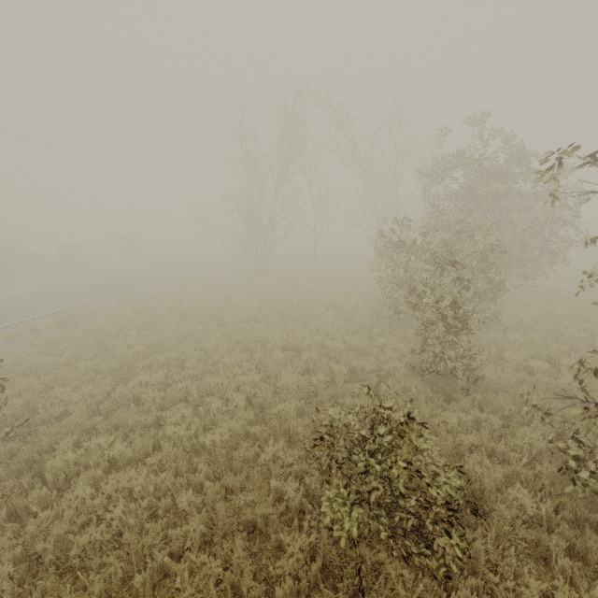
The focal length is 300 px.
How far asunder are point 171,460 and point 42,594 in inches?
85.2

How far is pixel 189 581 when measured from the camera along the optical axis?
4043 millimetres

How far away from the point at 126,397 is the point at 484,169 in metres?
14.9

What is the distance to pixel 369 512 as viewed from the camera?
4586mm

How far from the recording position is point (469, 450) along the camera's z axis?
5.95 metres

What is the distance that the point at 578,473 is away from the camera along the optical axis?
13.4ft

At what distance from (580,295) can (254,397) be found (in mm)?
15076

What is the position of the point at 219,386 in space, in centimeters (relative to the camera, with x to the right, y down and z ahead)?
(-210, 230, 787)

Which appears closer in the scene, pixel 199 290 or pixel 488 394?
pixel 488 394

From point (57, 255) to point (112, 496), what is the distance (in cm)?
3303

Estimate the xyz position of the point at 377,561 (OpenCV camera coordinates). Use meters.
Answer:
(1.04, 3.51, 4.00)

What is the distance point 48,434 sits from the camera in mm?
6480

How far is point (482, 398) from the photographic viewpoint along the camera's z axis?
7.01 m

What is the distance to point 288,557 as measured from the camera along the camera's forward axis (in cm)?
402

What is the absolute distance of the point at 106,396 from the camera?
809cm

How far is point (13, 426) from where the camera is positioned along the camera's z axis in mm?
7246

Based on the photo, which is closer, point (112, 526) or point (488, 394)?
point (112, 526)

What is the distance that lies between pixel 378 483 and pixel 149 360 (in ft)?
25.9

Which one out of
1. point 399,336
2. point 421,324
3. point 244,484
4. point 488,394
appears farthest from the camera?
point 399,336

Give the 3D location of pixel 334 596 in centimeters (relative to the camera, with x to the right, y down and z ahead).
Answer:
(42, 349, 351)

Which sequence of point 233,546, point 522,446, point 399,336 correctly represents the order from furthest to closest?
point 399,336 > point 522,446 > point 233,546

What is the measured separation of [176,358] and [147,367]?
85 centimetres

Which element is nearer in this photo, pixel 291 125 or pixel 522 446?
pixel 522 446
